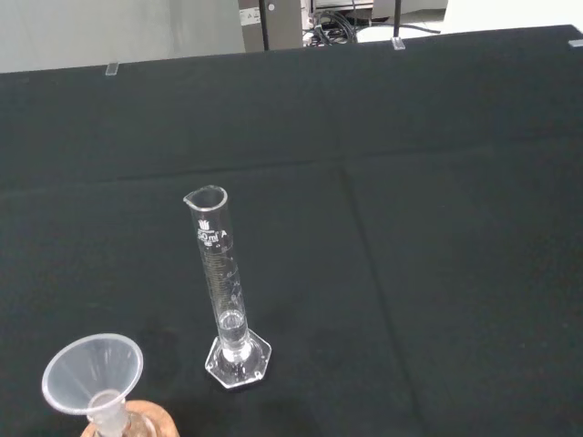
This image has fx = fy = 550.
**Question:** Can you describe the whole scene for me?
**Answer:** A clear glass graduated cylinder with a hexagonal base stands on a surface covered in black cloth. Near the bottom left corner, a translucent funnel rests in a clear glass neck above something orange-brown. Beyond the far edge of the cloth there are grey panels and some dark coiled cables.

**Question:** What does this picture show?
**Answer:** It shows a clear graduated cylinder and a translucent funnel on a black cloth-covered surface, with cables and grey panels in the background.

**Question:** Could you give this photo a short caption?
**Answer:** A glass measuring cylinder and a plastic funnel sit on a black cloth.

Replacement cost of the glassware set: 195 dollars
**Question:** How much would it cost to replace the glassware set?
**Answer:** It would cost 195 dollars.

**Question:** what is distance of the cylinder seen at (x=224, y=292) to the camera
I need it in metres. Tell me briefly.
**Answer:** Along the camera's viewing axis, the cylinder seen at (x=224, y=292) is 0.438 meters out.

